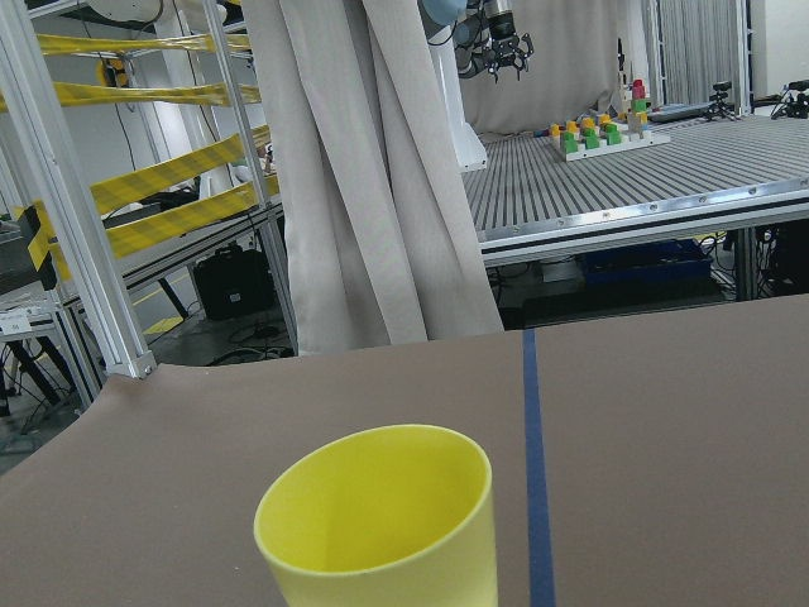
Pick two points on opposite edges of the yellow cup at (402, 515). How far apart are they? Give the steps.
Real span ≈ 7.6 cm
Opposite edges: (255, 515), (492, 515)
Apparent span = 492 − 255 = 237 px
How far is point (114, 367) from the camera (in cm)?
58.4
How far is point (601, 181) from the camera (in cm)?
135.7
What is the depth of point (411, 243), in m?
1.04
